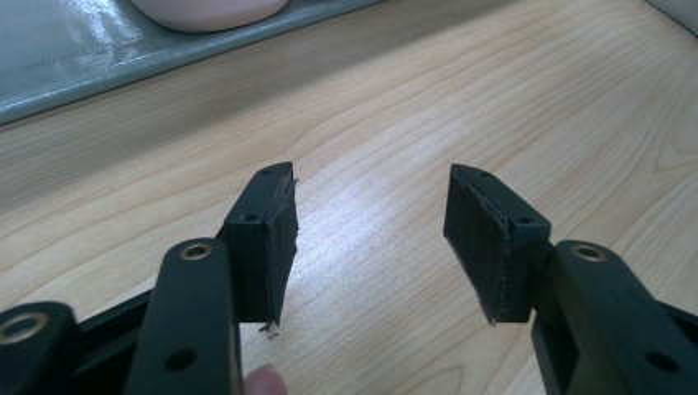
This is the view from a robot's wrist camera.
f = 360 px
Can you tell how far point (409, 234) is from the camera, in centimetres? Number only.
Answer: 16.4
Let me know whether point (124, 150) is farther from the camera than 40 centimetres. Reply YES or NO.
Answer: NO
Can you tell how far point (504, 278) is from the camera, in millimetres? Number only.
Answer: 78
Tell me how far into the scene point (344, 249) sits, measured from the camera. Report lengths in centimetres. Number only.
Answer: 15.5
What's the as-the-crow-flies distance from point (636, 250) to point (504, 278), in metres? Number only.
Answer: 0.152
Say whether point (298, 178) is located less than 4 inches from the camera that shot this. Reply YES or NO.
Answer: NO
